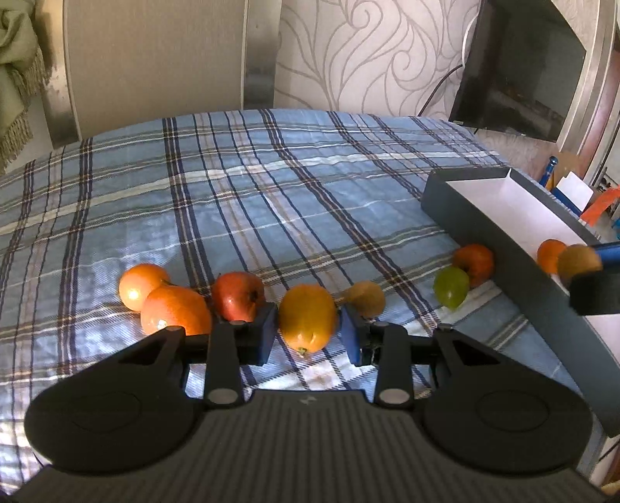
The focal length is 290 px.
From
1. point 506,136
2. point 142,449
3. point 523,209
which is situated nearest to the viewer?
point 142,449

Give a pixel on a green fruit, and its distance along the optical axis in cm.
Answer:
(452,286), 18.0 cm

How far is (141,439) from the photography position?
41mm

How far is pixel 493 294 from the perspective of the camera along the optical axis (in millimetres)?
199

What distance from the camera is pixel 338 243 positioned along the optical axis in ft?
0.732

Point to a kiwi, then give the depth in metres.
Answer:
[366,298], 0.167 metres

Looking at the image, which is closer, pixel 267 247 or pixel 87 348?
pixel 87 348

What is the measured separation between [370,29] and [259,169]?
433mm

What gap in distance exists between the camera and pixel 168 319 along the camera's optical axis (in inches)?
4.92

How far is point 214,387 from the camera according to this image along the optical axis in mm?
65

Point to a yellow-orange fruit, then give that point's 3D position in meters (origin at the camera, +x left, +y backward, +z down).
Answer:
(307,321), at (0.001, -0.140, 0.039)

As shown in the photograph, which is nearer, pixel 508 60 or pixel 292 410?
pixel 292 410

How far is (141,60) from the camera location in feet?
1.028

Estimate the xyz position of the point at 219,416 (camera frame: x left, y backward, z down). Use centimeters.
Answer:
(2.0, -5.3, 3.8)

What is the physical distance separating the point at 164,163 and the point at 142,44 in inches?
8.89

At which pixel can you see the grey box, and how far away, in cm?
[477, 228], 21.5 cm

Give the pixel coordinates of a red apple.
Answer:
(237, 296)

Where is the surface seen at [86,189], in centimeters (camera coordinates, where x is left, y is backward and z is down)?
(23.5, -23.6, -5.7)

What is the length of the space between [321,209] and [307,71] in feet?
1.259

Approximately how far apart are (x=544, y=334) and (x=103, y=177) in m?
0.435

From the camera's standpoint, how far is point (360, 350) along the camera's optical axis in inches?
4.00

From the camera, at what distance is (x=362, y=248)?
222mm
